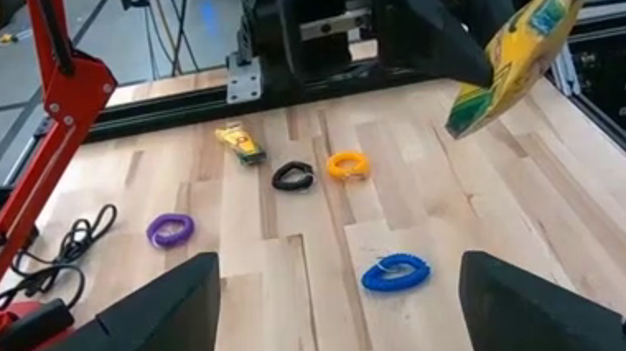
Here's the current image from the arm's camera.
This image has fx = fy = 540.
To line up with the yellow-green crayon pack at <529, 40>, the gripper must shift right.
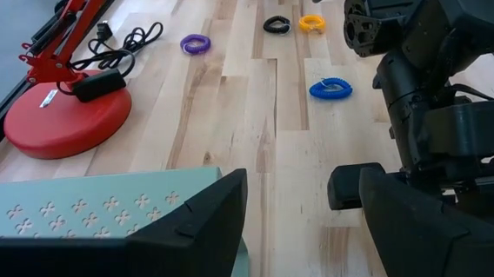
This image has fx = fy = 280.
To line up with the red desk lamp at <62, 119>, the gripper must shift left.
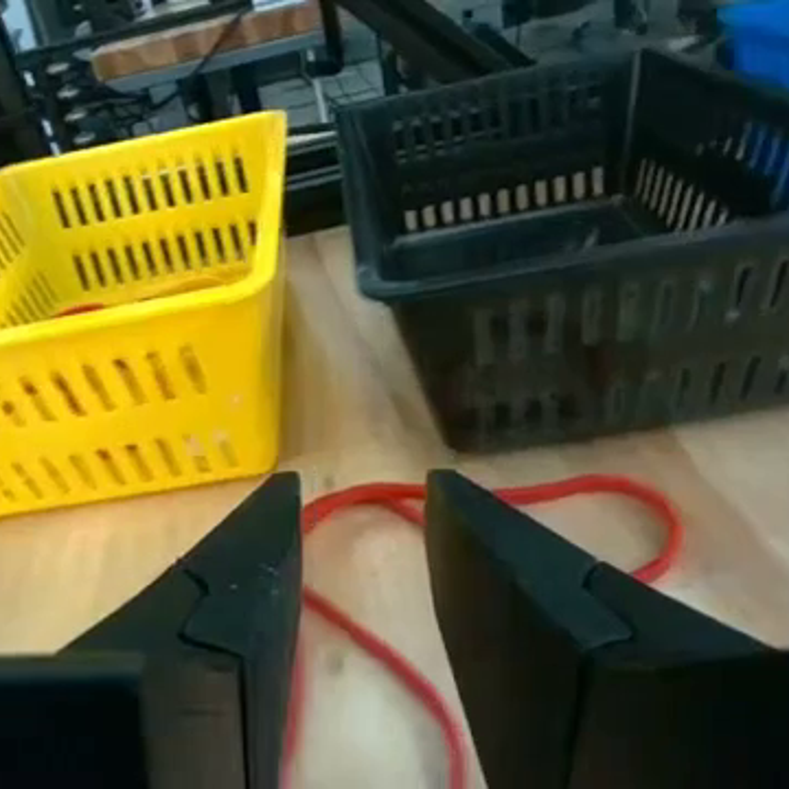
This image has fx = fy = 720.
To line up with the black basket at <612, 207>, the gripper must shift right.
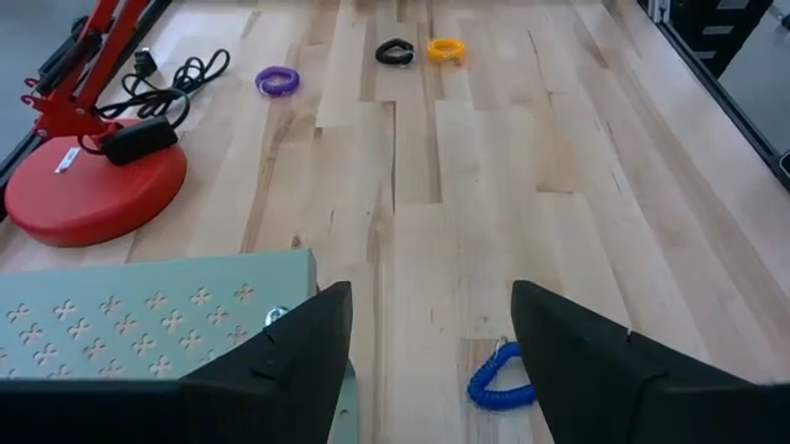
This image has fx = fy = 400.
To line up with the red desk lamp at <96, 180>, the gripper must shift left.
